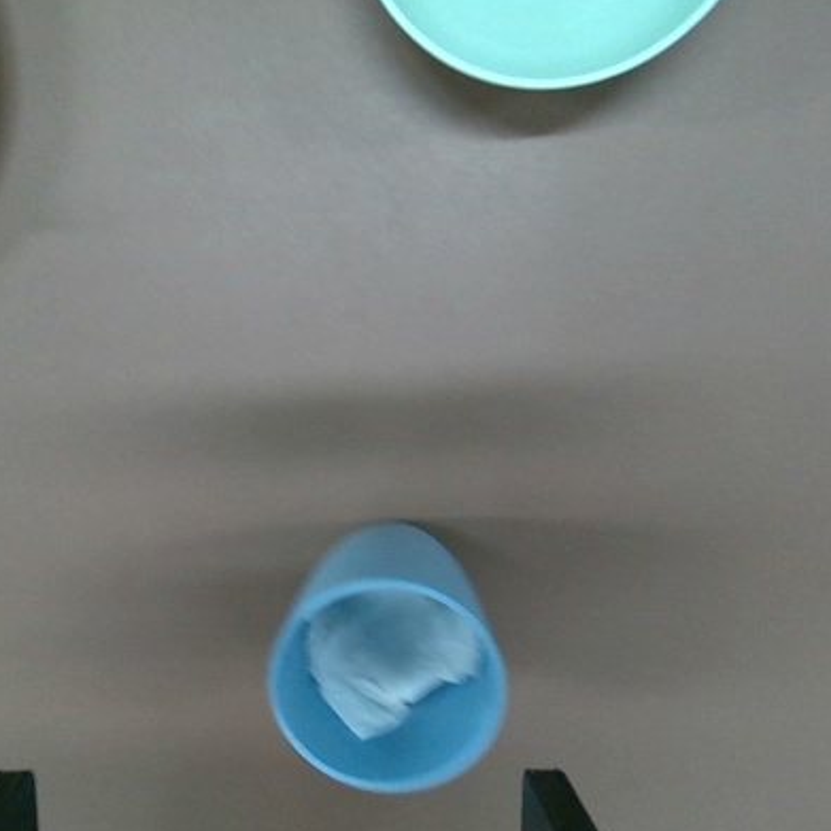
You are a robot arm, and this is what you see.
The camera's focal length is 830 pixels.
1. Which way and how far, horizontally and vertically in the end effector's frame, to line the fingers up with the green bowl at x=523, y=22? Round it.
The gripper should go 8 centimetres to the right and 22 centimetres up.
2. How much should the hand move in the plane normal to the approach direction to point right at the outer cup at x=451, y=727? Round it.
The alignment correction needed for the outer cup at x=451, y=727 in the gripper frame is 5 centimetres to the right and 4 centimetres down.
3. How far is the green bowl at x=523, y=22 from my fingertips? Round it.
It measures 28 centimetres.
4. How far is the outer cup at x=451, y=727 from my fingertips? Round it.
It measures 16 centimetres.
